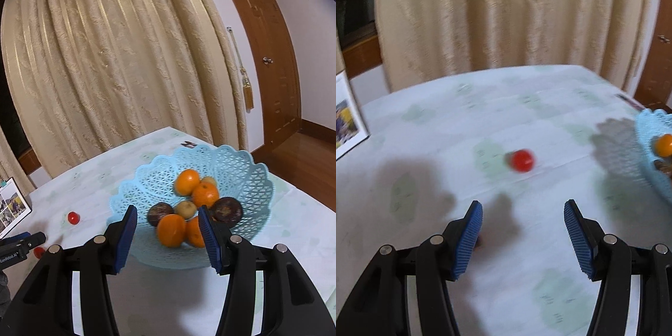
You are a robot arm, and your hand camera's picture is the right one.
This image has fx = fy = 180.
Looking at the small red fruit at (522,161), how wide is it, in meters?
Approximately 0.028 m.
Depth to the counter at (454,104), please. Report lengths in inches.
The counter at (454,104) sits about 12.6 in away.
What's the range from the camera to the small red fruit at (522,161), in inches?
Depth: 8.3 in.
